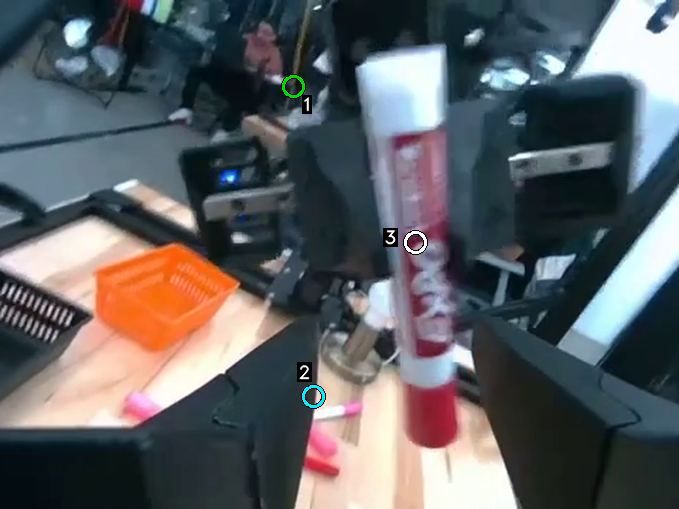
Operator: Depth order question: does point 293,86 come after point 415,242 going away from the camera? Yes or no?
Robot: Yes
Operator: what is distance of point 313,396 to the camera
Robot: 10 cm
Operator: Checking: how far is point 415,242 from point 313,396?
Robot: 5 cm
